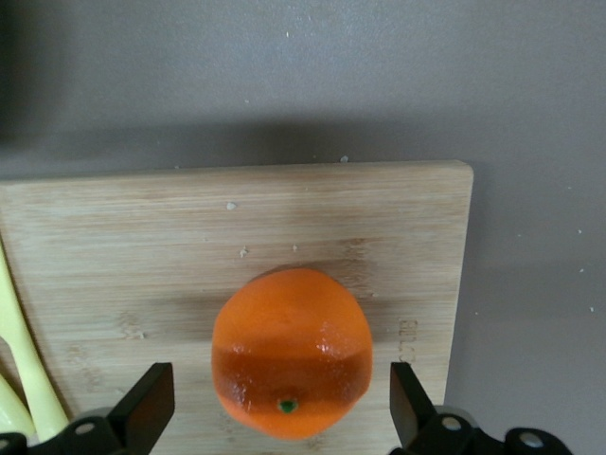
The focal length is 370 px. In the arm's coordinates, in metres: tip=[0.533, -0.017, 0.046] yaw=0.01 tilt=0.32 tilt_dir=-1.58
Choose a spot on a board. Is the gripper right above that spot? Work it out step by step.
Board: at (127, 263)
Going straight down, the gripper lands at: (282, 370)
Error right in the image ≈ -0.080 m
Error up in the image ≈ 0.035 m
Image right, in the arm's axes = (cos(yaw), sin(yaw)) = (cos(0.01), sin(0.01)) = (1.000, 0.010)
Image up, in the arm's axes = (-sin(yaw), cos(yaw)) = (-0.010, 1.000)
Move = error right × image right + error up × image up = -0.080 × (1.000, 0.010) + 0.035 × (-0.010, 1.000) = (-0.080, 0.034) m
Goal = tip + move = (0.533, -0.017) + (-0.080, 0.034) = (0.453, 0.017) m
Length of the move = √((-0.080)² + 0.034²) = 0.087 m
Lined up (within 0.02 m)? 0.087 ≥ 0.02, so no
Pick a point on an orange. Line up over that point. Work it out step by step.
Orange: at (294, 340)
Going straight down, the gripper lands at: (282, 370)
Error right in the image ≈ 0.006 m
Error up in the image ≈ 0.026 m
Image right, in the arm's axes = (cos(yaw), sin(yaw)) = (cos(0.01), sin(0.01)) = (1.000, 0.010)
Image up, in the arm's axes = (-sin(yaw), cos(yaw)) = (-0.010, 1.000)
Move = error right × image right + error up × image up = 0.006 × (1.000, 0.010) + 0.026 × (-0.010, 1.000) = (0.006, 0.026) m
Goal = tip + move = (0.533, -0.017) + (0.006, 0.026) = (0.539, 0.009) m
Length of the move = √(0.006² + 0.026²) = 0.027 m
Lined up to begin with (within 0.02 m)? 0.027 ≥ 0.02, so no
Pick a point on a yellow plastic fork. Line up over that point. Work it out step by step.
Yellow plastic fork: at (49, 417)
Going straight down, the gripper lands at: (282, 370)
Error right in the image ≈ -0.144 m
Error up in the image ≈ -0.064 m
Image right, in the arm's axes = (cos(yaw), sin(yaw)) = (cos(0.01), sin(0.01)) = (1.000, 0.010)
Image up, in the arm's axes = (-sin(yaw), cos(yaw)) = (-0.010, 1.000)
Move = error right × image right + error up × image up = -0.144 × (1.000, 0.010) + (-0.064) × (-0.010, 1.000) = (-0.143, -0.065) m
Goal = tip + move = (0.533, -0.017) + (-0.143, -0.065) = (0.390, -0.082) m
Length of the move = √((-0.143)² + (-0.065)²) = 0.157 m
Lined up to begin with (within 0.02 m)? 0.157 ≥ 0.02, so no
